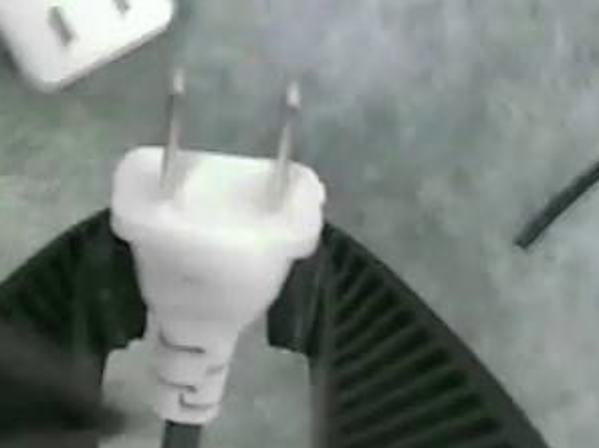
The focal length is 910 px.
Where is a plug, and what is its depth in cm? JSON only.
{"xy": [216, 225], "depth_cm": 10.4}
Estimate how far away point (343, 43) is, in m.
0.207
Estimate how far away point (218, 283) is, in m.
0.107
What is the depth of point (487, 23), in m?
0.218
